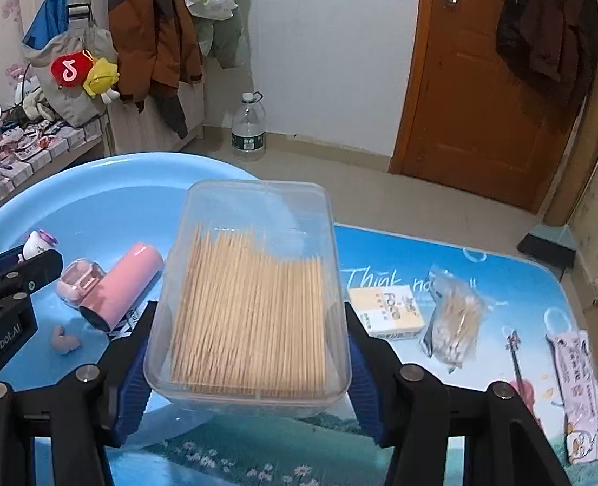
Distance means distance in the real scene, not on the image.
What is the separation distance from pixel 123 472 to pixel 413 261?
329 mm

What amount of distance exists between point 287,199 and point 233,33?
1.258 meters

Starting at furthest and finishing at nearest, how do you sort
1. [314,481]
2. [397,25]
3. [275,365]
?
[397,25], [314,481], [275,365]

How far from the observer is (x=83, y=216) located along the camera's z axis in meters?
0.258

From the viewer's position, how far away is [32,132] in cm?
73.2

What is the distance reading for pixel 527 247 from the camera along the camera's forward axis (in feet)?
3.963

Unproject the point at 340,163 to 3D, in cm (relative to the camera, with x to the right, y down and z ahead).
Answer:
(21.2, -38.8, 160.8)

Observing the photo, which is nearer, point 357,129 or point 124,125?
point 124,125

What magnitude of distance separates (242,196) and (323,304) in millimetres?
57

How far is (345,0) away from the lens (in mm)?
1111

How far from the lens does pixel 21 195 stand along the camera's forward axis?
21.1cm

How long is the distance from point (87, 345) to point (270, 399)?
21.2cm

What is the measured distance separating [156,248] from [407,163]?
147.1 cm

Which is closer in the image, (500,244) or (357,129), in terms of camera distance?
(500,244)

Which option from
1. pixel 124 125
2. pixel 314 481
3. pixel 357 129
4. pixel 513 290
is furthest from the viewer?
pixel 357 129

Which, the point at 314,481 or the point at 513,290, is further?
the point at 513,290

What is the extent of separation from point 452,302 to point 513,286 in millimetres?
131

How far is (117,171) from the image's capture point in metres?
0.267

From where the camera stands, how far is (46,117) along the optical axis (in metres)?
0.794

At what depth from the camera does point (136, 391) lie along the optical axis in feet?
0.239

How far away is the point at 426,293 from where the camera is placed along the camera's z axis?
1.029 feet

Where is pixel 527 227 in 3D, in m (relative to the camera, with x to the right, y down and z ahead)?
(1.165, -0.052, 1.386)

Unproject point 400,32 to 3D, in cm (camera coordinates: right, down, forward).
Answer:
(46.6, -86.6, 115.3)
